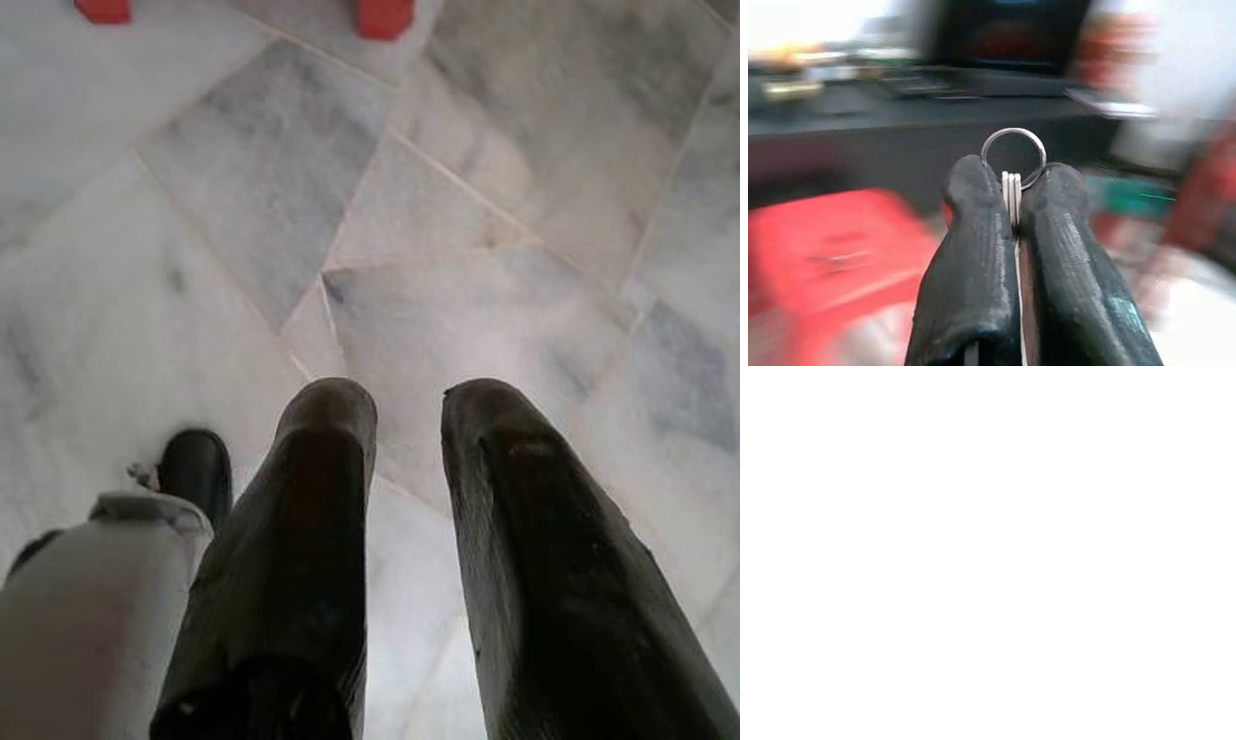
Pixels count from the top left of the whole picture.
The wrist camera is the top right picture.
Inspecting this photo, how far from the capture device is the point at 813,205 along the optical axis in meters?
0.732

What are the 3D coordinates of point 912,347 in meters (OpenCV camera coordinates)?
(-0.014, 0.028, 0.064)

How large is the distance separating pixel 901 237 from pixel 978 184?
0.685m

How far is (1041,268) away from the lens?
0.065 meters

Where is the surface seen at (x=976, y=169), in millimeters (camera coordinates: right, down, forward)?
(-4, -4, 94)

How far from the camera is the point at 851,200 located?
783 millimetres

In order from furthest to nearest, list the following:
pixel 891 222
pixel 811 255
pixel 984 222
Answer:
1. pixel 891 222
2. pixel 811 255
3. pixel 984 222

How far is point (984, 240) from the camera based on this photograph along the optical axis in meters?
0.066

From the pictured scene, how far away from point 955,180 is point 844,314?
0.566 metres

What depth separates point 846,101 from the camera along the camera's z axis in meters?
0.869

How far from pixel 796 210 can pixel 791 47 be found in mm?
432

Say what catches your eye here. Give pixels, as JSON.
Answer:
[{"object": "silver key ring", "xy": [1010, 185]}]

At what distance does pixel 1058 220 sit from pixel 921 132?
34.29 inches

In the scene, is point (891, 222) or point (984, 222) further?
point (891, 222)

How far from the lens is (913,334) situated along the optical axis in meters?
0.064

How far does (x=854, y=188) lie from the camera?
875 millimetres

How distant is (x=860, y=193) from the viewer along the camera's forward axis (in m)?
0.803

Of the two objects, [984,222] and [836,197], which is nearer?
[984,222]
